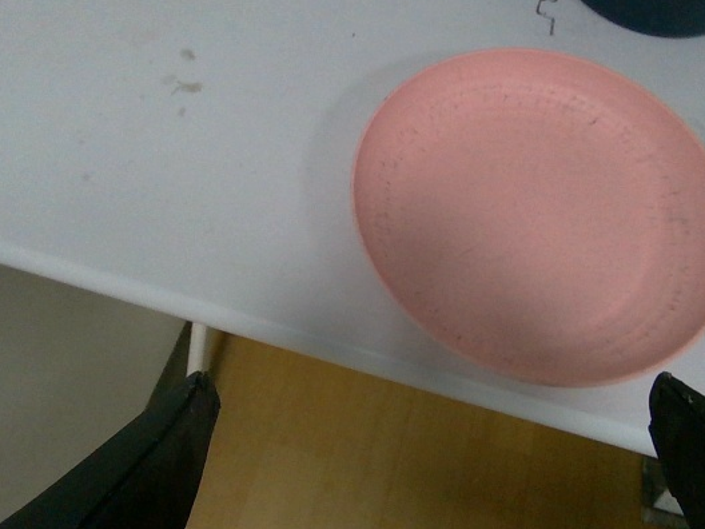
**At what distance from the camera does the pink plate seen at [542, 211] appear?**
Roughly 0.332 meters

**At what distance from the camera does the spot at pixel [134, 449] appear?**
Roughly 0.078 meters

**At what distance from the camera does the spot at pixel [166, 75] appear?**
Roughly 0.372 meters

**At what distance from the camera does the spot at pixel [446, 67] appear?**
Roughly 0.342 meters

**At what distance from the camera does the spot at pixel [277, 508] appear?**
Roughly 0.951 meters

